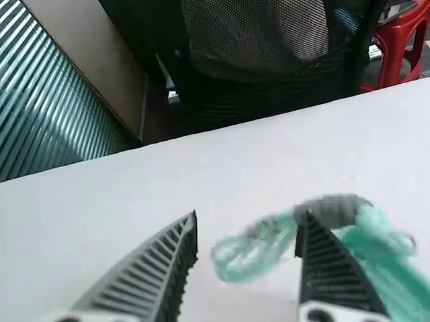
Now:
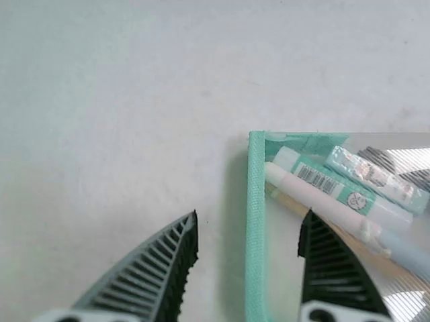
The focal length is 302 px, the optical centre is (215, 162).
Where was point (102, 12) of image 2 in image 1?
[150, 183]
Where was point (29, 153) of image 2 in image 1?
hidden
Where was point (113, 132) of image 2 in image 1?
hidden
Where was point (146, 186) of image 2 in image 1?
[201, 312]
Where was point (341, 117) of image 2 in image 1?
hidden
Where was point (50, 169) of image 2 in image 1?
hidden
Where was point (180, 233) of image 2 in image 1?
on the gripper
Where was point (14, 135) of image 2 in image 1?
hidden
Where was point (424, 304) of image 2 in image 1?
out of view
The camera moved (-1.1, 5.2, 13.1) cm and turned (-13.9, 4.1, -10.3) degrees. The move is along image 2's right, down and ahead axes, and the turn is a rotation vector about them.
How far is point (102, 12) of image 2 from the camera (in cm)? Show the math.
Same point in image 1: (150, 183)
Lens distortion: small
With the camera's turn undone = (150, 183) rotated by (13.9, -4.1, 10.3) degrees = (130, 95)
Disparity in y = 95 − 12 = 83 px
Pixels from centre = 95 − 162 = -67 px
Depth = (focal length × move down − pixels from centre × move ahead) / disparity = (302 × 5.2 − (-67) × 13.1) / 83 = (1570.4 − (-877.7)) / 83 = 2448.1 / 83 = 29.5 cm
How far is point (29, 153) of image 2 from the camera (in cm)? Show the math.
Same point in image 1: hidden, so can't triangulate
Estimated depth ≈ 22.9 cm
